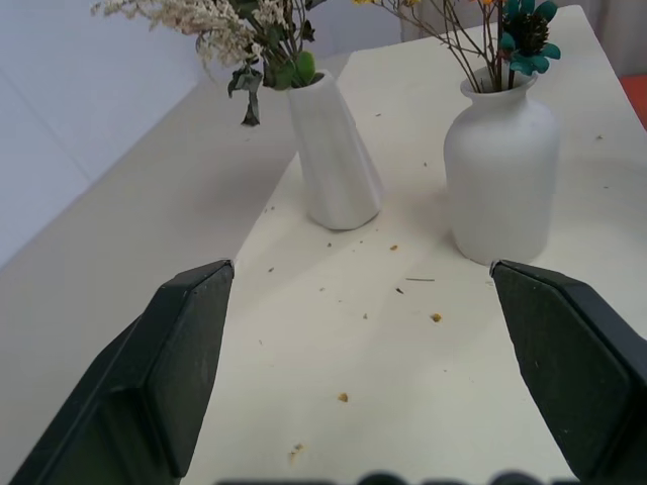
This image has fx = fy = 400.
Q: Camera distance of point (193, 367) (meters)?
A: 0.075 m
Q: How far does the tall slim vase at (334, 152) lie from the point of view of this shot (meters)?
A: 0.355 m
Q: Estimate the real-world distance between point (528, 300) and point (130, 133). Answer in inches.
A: 32.5 in
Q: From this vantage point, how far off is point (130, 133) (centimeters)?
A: 76.5 cm
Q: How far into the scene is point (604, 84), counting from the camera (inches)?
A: 17.9 in
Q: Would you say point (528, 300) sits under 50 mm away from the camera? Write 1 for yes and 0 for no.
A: 0
